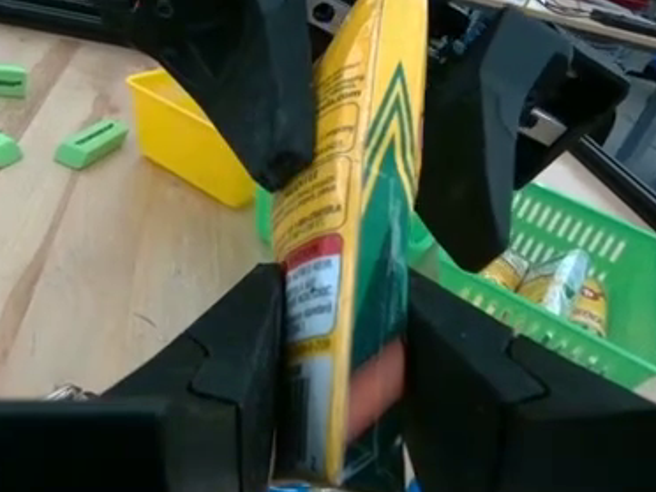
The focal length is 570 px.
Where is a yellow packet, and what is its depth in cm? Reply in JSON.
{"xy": [342, 207], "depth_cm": 8.6}
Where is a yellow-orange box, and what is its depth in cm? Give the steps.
Location: (186, 147)
Edge pixels: (131, 75), (225, 203)
Apparent size = √((225 − 131)² + (203 − 75)²) = 159 px
Real size ≈ 10.9 cm
Depth = focal length × real size / apparent size = 570 × 10.9 / 159 = 39.1 cm
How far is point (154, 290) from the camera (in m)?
0.302
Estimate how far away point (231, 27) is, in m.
0.124
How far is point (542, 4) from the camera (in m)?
2.298
